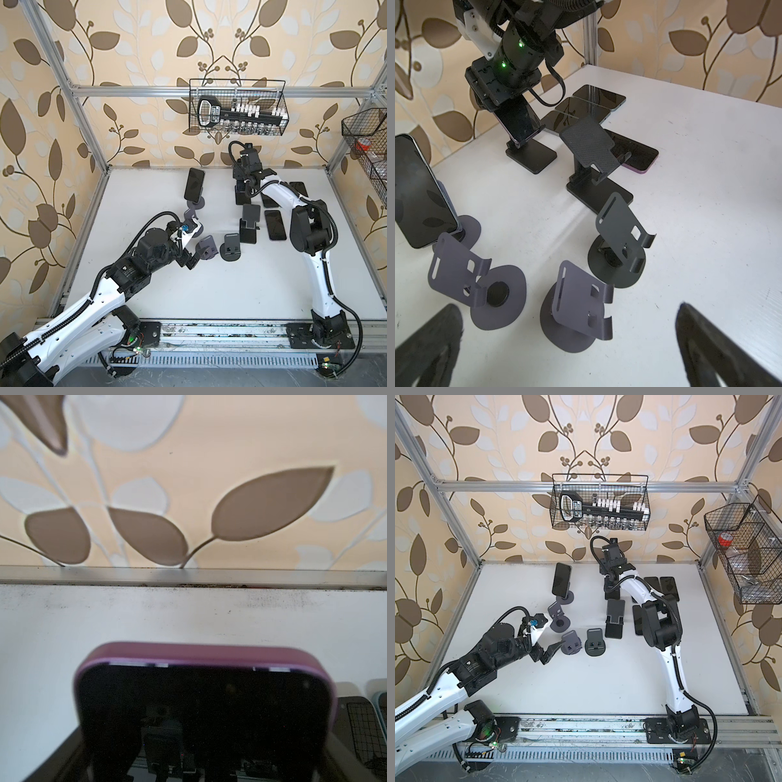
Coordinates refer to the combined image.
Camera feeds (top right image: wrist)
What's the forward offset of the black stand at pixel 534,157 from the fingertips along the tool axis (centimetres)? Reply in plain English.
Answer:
Roughly 40.8cm ahead of the tips.
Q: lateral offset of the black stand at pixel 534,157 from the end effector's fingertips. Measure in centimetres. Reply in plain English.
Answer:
Probably 7.4cm to the left.
